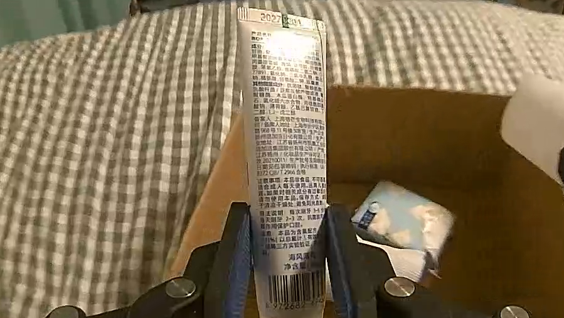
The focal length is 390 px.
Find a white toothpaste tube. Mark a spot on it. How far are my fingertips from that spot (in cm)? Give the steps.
Where the fingertips would meet: at (285, 218), depth ≈ 13.1 cm
White toothpaste tube: at (282, 48), depth ≈ 11.7 cm
Ahead = object depth - fingertip depth = 11.7 - 13.1 = -1.4 cm
Right of the fingertips ≈ -0.1 cm
Down from the fingertips ≈ -5.6 cm
Total distance = √(ahead² + right² + down²) = √((-1.4)² + (-0.1)² + (-5.6)²) = 5.8 cm
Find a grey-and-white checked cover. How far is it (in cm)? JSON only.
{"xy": [44, 176], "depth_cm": 33.5}
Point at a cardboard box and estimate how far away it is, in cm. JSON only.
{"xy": [438, 144], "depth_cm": 29.0}
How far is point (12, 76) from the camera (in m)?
0.434
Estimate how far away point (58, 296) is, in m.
0.266
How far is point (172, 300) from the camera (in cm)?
7.3
